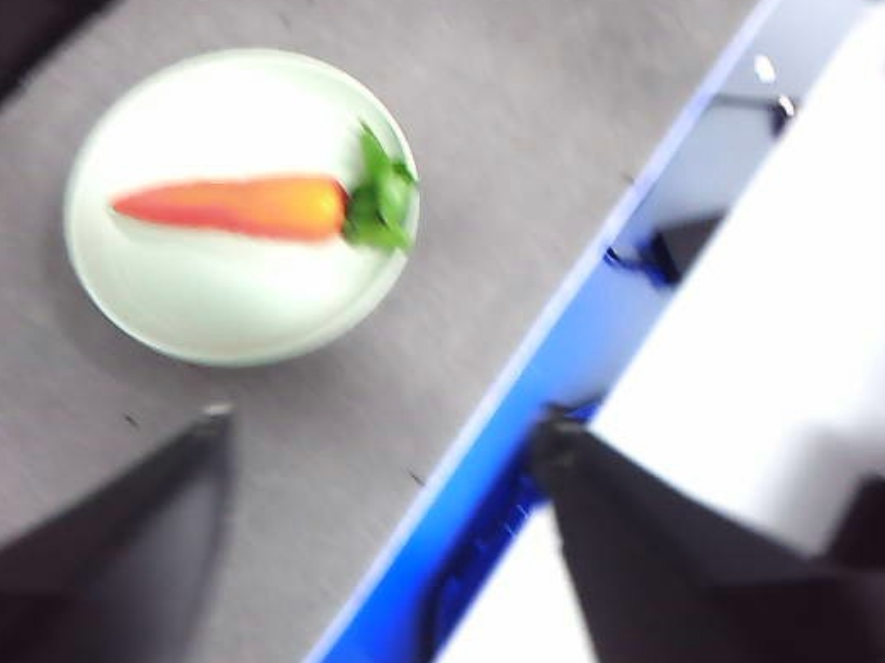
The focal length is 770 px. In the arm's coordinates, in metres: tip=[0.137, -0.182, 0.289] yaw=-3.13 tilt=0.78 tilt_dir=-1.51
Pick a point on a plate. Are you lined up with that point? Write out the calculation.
Plate: pixel (209, 298)
Where the gripper would land if it went straight down: (413, 556)
Error right in the image ≈ -0.115 m
Error up in the image ≈ 0.141 m
Image right, in the arm's axes = (cos(yaw), sin(yaw)) = (cos(-3.13), sin(-3.13)) = (-1.000, -0.012)
Image up, in the arm's axes = (-sin(yaw), cos(yaw)) = (0.012, -1.000)
Move = error right × image right + error up × image up = -0.115 × (-1.000, -0.012) + 0.141 × (0.012, -1.000) = (0.117, -0.140) m
Goal = tip + move = (0.137, -0.182) + (0.117, -0.140) = (0.254, -0.322) m
Distance to move = √(0.117² + (-0.140)²) = 0.182 m
Lined up (within 0.02 m)? 0.182 ≥ 0.02, so no
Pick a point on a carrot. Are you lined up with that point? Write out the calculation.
Carrot: pixel (277, 206)
Where the gripper would land if it went straight down: (413, 556)
Error right in the image ≈ -0.074 m
Error up in the image ≈ 0.186 m
Image right, in the arm's axes = (cos(yaw), sin(yaw)) = (cos(-3.13), sin(-3.13)) = (-1.000, -0.012)
Image up, in the arm's axes = (-sin(yaw), cos(yaw)) = (0.012, -1.000)
Move = error right × image right + error up × image up = -0.074 × (-1.000, -0.012) + 0.186 × (0.012, -1.000) = (0.076, -0.185) m
Goal = tip + move = (0.137, -0.182) + (0.076, -0.185) = (0.213, -0.367) m
Distance to move = √(0.076² + (-0.185)²) = 0.200 m
Lined up (within 0.02 m)? 0.200 ≥ 0.02, so no
